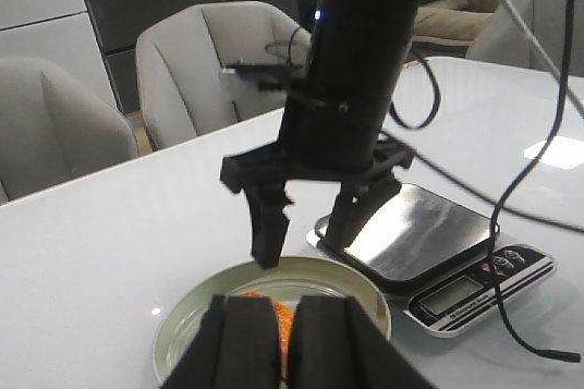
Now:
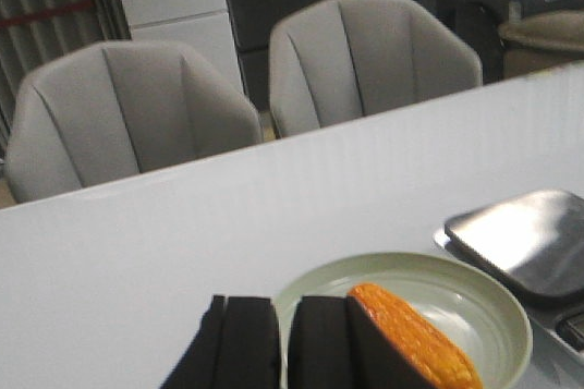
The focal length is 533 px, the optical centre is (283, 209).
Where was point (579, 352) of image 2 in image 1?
[428, 326]
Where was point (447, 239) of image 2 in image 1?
[317, 238]
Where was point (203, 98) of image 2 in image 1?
[71, 114]
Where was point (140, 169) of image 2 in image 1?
[8, 196]
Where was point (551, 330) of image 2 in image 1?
[406, 310]
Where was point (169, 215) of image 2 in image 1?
[48, 243]
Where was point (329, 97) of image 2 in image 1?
[202, 103]
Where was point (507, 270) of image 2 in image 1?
[367, 262]
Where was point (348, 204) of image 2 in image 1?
[229, 213]
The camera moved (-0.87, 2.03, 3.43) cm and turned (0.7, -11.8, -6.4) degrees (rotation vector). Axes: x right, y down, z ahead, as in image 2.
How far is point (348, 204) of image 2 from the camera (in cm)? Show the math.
Match in image 1: (229, 213)
Lens distortion: small
With the camera's turn undone = (229, 213) rotated by (-0.7, 11.8, 6.4) degrees = (338, 220)
Parallax in y = 220 − 204 = 16 px
Pixels from centre = 220 − 209 = 11 px
Depth = (focal length × move down − pixels from centre × move ahead) / parallax = (533 × 2.03 − 11 × 3.43) / 16 = (1081.99 − 37.73) / 16 = 1044.26 / 16 = 65.3 cm
